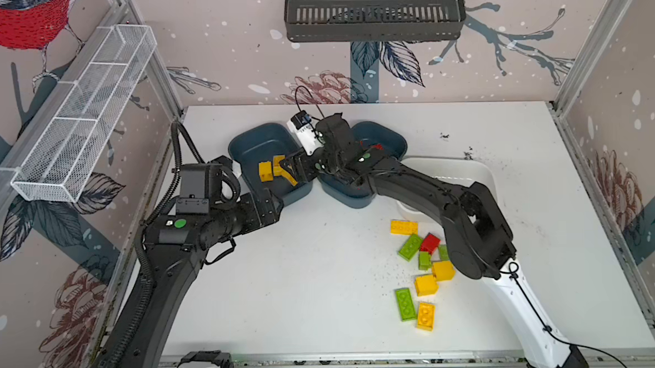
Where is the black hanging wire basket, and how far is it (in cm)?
(314, 11), 97.4 cm
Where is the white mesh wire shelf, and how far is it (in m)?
(84, 110), 0.810 m
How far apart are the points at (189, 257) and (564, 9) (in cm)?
105.7
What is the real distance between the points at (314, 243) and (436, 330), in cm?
32.3
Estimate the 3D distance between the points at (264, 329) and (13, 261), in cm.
46.1
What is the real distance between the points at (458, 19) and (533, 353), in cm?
69.8
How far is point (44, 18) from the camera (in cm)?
77.8
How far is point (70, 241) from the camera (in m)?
0.826
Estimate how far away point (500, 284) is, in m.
0.623
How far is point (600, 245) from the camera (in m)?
0.968
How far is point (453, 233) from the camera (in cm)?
60.9
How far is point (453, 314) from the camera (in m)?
0.849
